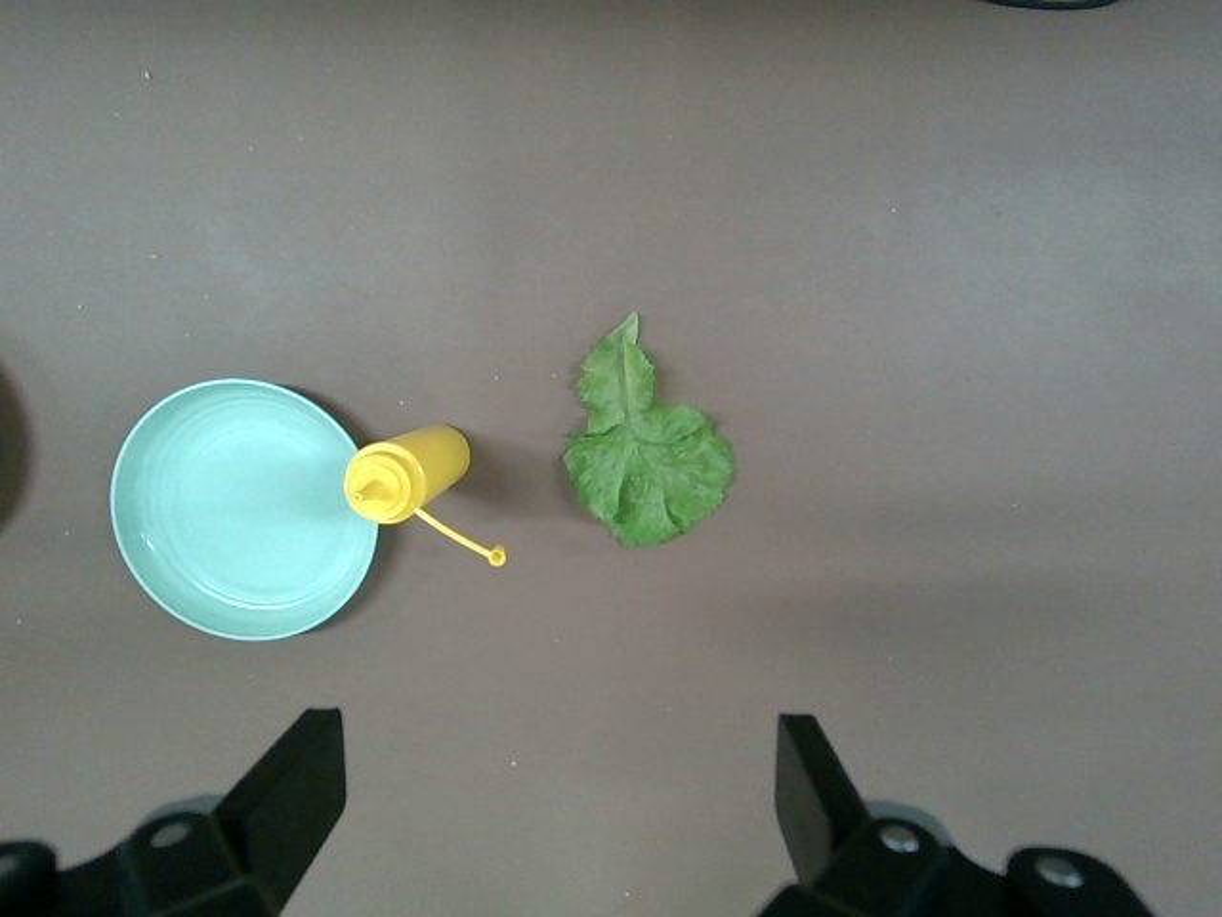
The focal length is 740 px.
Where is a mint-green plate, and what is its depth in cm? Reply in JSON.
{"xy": [239, 533], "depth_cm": 56.5}
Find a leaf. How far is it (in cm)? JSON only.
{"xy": [652, 469], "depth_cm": 55.5}
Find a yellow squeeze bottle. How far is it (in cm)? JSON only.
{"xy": [401, 472], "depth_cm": 41.4}
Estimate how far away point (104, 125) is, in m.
0.528
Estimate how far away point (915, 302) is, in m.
0.545
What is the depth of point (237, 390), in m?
0.537
